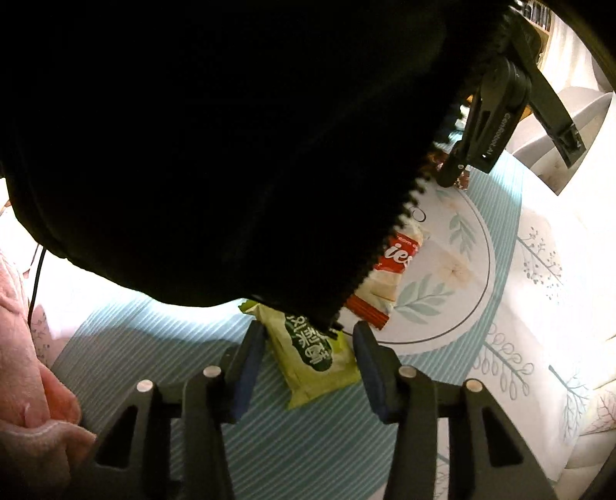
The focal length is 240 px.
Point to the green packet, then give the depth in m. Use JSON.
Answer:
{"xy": [312, 357], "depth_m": 0.111}

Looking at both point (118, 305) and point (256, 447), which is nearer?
point (256, 447)

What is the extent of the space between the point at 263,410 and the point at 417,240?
14.1cm

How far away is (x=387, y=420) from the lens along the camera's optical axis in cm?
6.3

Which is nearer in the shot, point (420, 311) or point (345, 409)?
point (345, 409)

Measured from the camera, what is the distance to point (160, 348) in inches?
4.84

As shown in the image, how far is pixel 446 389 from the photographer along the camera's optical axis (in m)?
0.069

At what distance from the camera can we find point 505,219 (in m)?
0.177

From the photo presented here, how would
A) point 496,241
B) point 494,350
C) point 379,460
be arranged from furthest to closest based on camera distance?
point 496,241 > point 494,350 > point 379,460

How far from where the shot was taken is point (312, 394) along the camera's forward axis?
4.19 inches

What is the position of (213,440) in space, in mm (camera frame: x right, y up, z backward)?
(-26, -48, -47)

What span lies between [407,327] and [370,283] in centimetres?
3.7

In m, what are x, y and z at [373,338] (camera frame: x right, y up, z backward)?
(0.029, -0.033, -0.101)

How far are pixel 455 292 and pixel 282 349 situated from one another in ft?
0.399

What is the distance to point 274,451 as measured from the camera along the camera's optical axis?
97mm

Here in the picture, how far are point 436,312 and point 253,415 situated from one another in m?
0.127

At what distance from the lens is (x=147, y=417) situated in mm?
49

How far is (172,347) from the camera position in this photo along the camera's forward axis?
124mm
